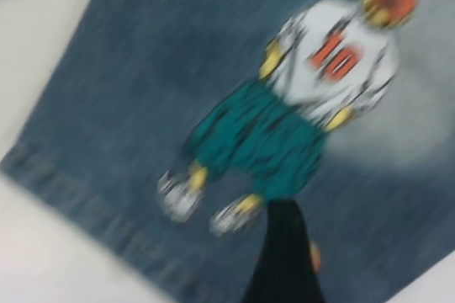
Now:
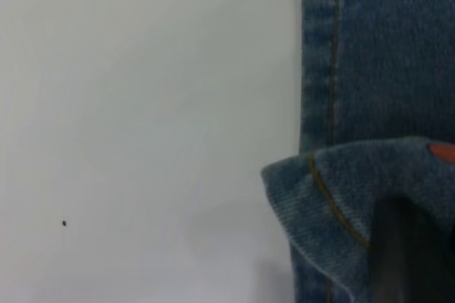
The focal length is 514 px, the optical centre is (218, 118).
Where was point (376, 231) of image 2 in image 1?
on the gripper
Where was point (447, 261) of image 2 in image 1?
on the gripper
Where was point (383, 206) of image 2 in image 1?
on the gripper
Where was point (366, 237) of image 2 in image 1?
on the gripper
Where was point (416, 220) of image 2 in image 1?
on the gripper
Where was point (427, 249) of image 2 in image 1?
on the gripper
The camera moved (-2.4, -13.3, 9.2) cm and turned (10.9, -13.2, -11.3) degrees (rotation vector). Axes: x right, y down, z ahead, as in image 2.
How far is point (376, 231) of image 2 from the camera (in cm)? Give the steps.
In image 1: it moves with the camera, so can't triangulate
Depth ≈ 11.7 cm
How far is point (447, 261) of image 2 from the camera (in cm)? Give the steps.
In image 1: it moves with the camera, so can't triangulate
Depth ≈ 9.8 cm
